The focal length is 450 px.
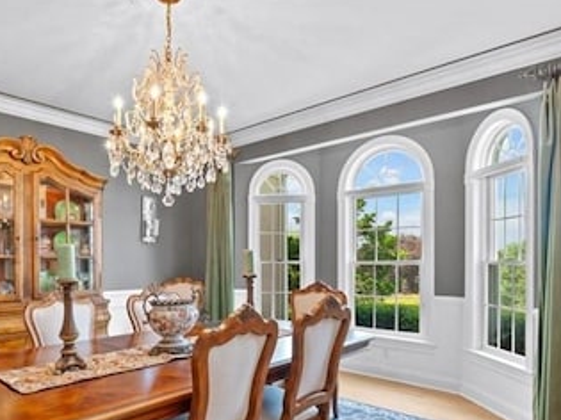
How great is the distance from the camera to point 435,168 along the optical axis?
168 inches

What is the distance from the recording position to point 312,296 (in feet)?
11.3

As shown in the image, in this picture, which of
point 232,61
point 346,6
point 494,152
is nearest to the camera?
point 346,6

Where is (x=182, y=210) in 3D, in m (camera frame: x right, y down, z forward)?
(-1.24, 0.03, 5.37)

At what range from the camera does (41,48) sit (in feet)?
9.57

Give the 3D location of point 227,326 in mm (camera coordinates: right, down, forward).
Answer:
(-199, 416, 1527)

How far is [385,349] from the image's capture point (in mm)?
4374

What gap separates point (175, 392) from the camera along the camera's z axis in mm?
1552

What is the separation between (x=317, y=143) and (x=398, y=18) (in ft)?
6.03

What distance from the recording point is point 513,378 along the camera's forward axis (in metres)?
3.46

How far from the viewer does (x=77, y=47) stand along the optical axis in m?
2.93

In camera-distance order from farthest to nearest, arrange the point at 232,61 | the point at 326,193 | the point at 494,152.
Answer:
1. the point at 326,193
2. the point at 494,152
3. the point at 232,61

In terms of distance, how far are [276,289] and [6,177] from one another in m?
2.99

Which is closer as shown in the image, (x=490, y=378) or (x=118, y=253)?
(x=490, y=378)

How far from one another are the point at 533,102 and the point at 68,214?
368 cm

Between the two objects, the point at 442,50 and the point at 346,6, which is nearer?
the point at 346,6

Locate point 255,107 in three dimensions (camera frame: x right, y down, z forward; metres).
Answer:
(-0.29, -0.94, 4.39)

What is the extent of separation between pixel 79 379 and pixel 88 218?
2.54 m

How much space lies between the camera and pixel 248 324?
160cm

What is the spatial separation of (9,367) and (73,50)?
2.15 metres

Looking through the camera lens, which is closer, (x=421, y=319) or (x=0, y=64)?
(x=0, y=64)

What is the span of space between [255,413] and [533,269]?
98.1 inches

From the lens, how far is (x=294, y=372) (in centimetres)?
195
